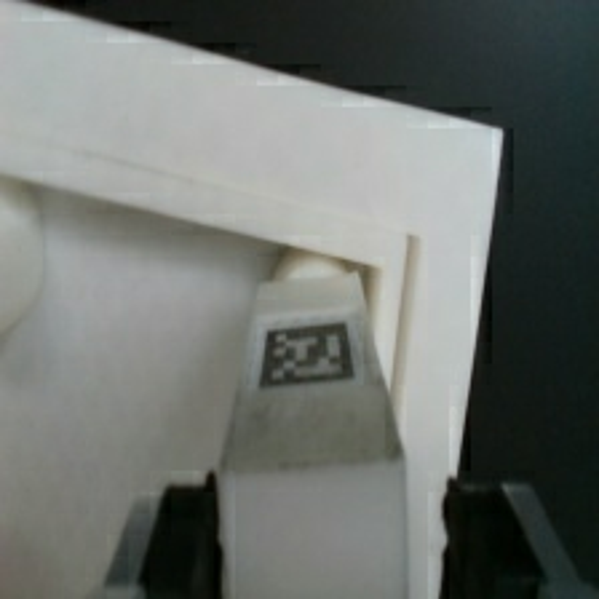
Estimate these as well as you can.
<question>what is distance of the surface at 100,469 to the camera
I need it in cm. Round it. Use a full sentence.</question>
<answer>The surface at 100,469 has a depth from the camera of 17 cm.</answer>
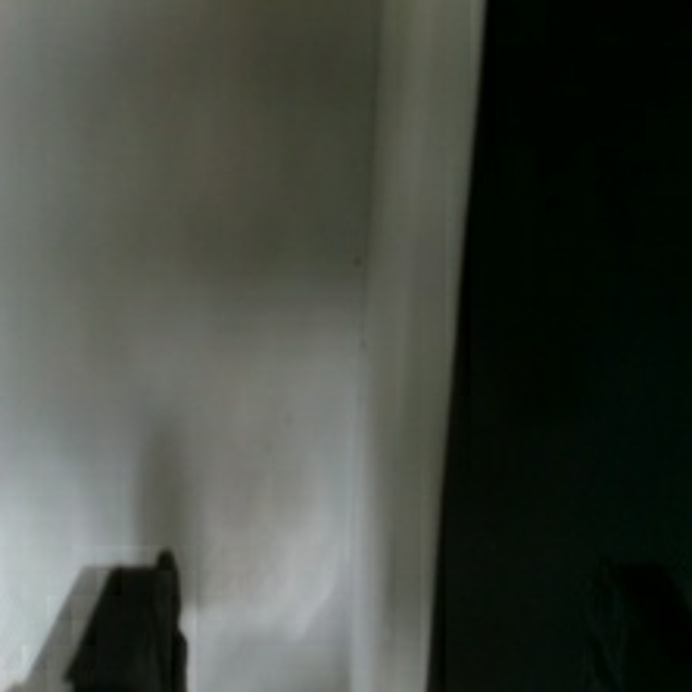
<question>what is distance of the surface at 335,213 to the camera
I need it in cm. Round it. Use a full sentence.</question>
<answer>The surface at 335,213 has a depth from the camera of 9 cm.</answer>
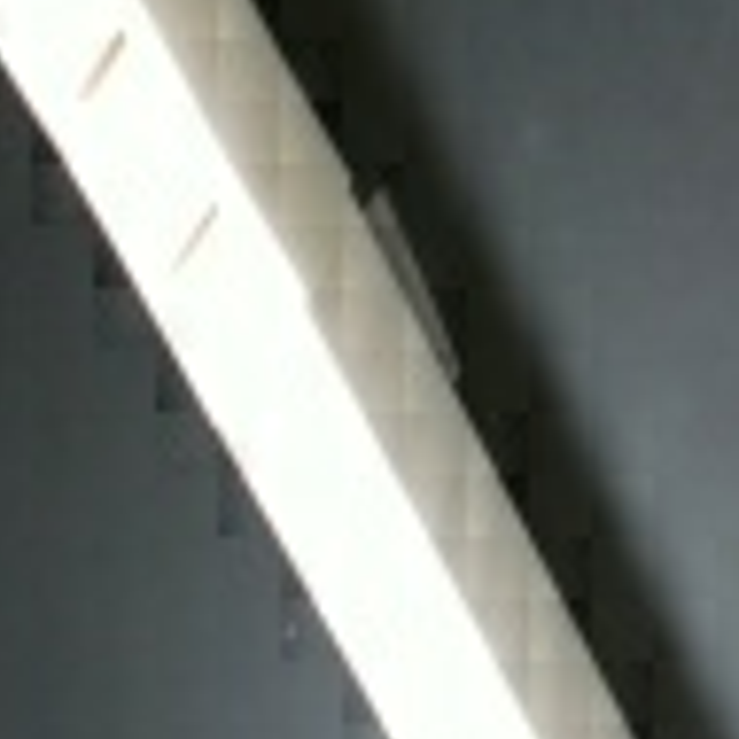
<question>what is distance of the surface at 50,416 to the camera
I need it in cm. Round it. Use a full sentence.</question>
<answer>The surface at 50,416 has a depth from the camera of 24 cm.</answer>
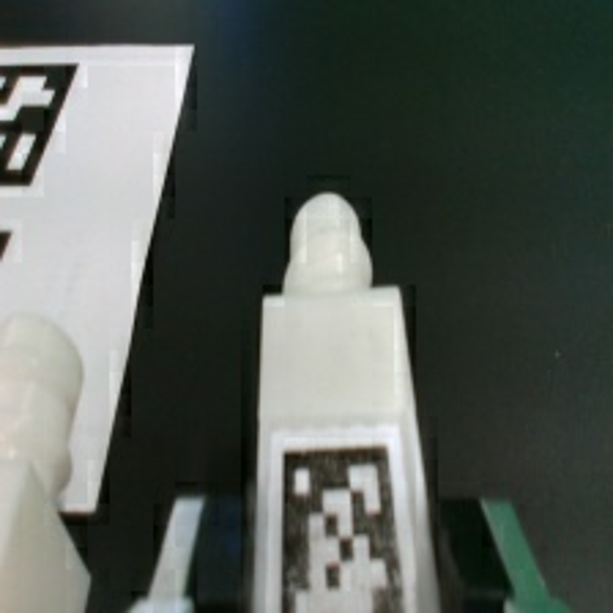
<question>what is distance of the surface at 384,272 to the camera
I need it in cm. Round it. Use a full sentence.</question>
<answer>The surface at 384,272 has a depth from the camera of 14 cm.</answer>
